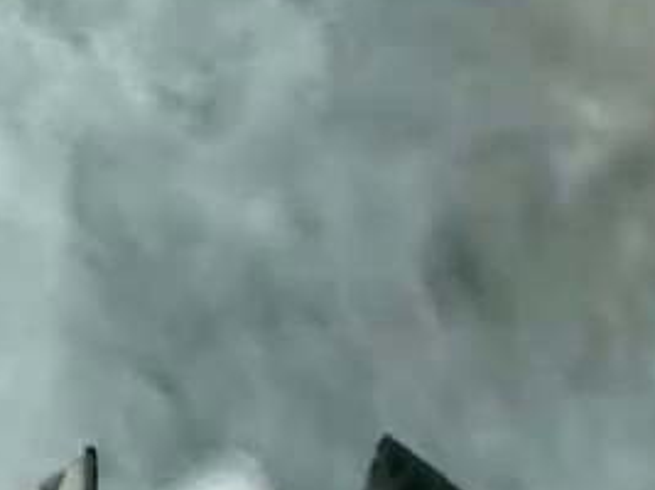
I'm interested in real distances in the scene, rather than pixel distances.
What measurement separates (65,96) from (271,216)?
3.1cm

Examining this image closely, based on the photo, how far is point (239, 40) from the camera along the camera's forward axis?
145 mm

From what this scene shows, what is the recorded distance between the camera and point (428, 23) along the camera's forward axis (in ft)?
0.49

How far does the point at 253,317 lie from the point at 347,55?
0.04 meters

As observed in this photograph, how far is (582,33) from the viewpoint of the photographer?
152 mm

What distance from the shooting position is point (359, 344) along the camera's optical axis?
147 mm

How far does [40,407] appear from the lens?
0.461ft

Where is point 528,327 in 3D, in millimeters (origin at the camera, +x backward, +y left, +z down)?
(-151, -27, 11)

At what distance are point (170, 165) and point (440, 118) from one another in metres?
0.04

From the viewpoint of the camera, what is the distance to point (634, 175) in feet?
0.50

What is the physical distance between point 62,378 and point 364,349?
40mm

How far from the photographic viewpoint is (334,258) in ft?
0.48

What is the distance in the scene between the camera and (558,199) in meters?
0.15

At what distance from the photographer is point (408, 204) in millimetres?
149

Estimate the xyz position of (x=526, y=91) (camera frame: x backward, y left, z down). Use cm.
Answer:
(-15.1, -2.6, -2.0)

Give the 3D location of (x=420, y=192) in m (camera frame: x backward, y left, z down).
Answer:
(-0.149, -0.012, -0.007)

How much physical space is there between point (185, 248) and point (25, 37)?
3.3 centimetres

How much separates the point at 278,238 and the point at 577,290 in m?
0.04
